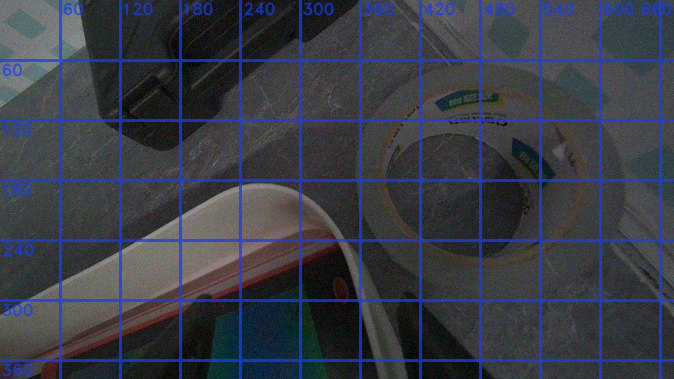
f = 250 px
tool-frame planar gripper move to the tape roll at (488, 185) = right 10.8 cm; up 1.2 cm
